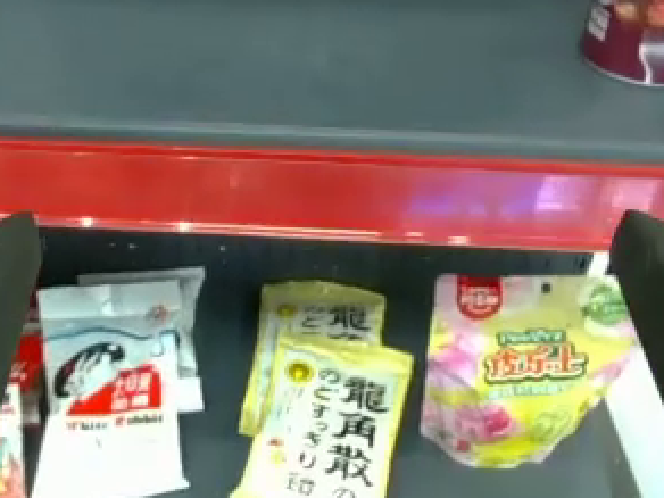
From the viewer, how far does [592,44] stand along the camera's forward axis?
1.291 ft

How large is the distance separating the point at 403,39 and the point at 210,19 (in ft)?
0.36

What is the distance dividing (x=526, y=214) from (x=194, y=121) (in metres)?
0.16

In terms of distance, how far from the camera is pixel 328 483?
0.66 metres

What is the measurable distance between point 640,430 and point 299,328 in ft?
2.58

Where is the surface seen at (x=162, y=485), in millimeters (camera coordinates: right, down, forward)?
(-151, 212, 656)

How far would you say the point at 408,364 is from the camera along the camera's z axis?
2.513ft

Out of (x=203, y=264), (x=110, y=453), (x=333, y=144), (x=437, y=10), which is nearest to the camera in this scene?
(x=333, y=144)

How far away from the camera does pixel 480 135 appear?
34.2 centimetres

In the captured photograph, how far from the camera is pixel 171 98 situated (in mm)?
352

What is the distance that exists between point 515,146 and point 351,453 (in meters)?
0.42

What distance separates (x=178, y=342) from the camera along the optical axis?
75.1 cm

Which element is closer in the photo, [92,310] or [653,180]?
[653,180]

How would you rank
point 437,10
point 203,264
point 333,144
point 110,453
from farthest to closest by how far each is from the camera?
point 203,264, point 110,453, point 437,10, point 333,144

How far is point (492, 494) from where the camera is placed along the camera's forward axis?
0.69 meters

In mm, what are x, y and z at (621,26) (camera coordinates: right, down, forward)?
(138, -106, 374)

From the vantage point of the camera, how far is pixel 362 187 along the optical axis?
33.9 cm

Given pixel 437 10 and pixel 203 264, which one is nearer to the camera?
pixel 437 10

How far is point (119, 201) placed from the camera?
339 millimetres

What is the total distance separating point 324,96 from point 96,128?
10.7 cm

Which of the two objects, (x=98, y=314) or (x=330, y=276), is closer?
(x=98, y=314)

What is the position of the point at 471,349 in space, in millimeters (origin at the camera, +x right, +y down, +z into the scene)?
(112, 82, 620)

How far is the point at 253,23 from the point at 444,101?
126 millimetres
